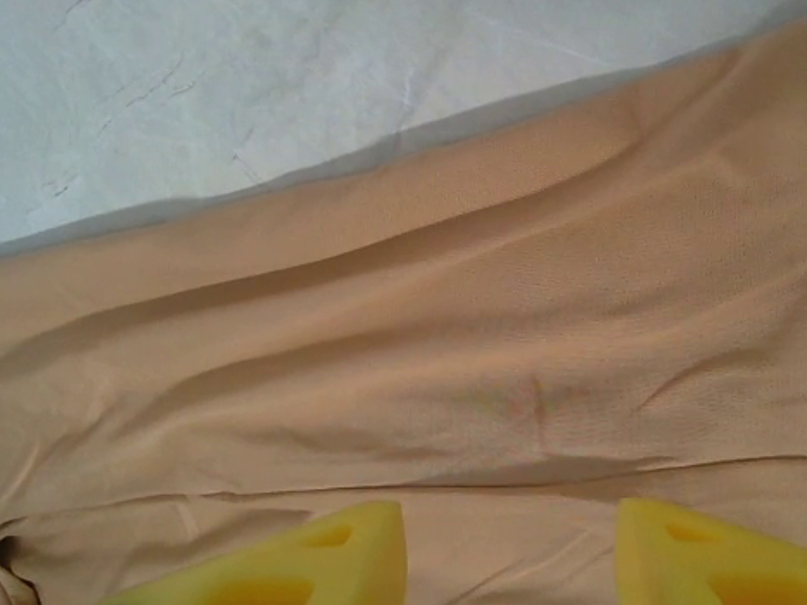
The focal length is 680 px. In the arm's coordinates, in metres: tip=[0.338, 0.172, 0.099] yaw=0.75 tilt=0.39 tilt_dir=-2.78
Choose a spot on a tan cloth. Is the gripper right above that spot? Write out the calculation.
Tan cloth: pixel (743, 286)
Going straight down, the gripper lands at: (629, 315)
Gap right in the picture ≈ 0.026 m
Gap up in the picture ≈ 0.010 m
Picture right, in the arm's axes = (cos(yaw), sin(yaw)) = (cos(0.75), sin(0.75)) = (0.732, 0.682)
Picture up, in the arm's axes = (-sin(yaw), cos(yaw)) = (-0.682, 0.732)
Move = gap right · picture right + gap up · picture up = 0.026 · (0.732, 0.682) + 0.010 · (-0.682, 0.732) = (0.012, 0.025) m
Target = tip + move = (0.338, 0.172) + (0.012, 0.025) = (0.350, 0.197) m
Length of the move = √(0.012² + 0.025²) = 0.028 m
Lined up (within 0.02 m)? 0.028 ≥ 0.02, so no
